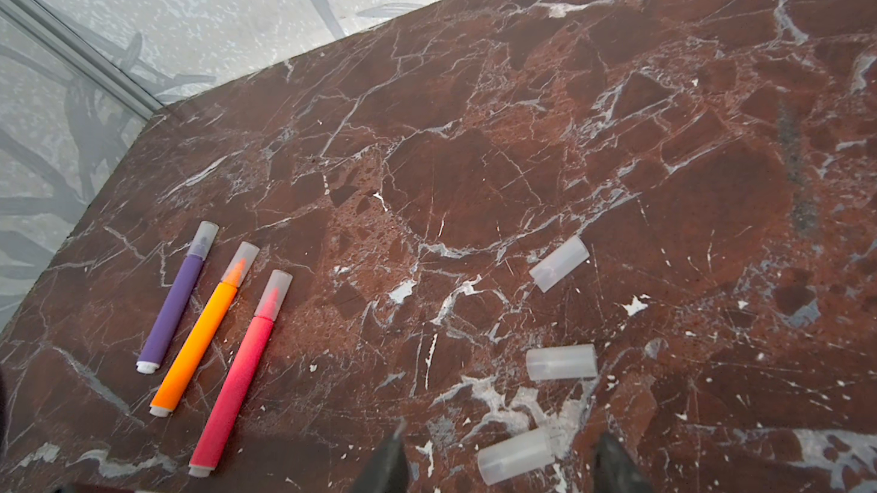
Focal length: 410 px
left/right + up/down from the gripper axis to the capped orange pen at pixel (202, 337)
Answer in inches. Left 9.3 inches, then down 5.4 inches
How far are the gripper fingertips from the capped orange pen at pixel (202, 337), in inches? ~13.1 inches
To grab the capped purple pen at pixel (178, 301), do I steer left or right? Left
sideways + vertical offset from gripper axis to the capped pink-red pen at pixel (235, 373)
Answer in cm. Left 18.6 centimeters, then down 13.3 centimeters
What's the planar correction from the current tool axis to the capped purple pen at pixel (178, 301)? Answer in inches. Left 11.2 inches, then down 5.3 inches
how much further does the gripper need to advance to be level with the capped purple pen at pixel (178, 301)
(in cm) ~22.9 centimeters
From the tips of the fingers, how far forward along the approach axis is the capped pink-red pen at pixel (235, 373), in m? ~0.148 meters
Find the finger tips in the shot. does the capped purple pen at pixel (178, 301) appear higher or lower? Higher
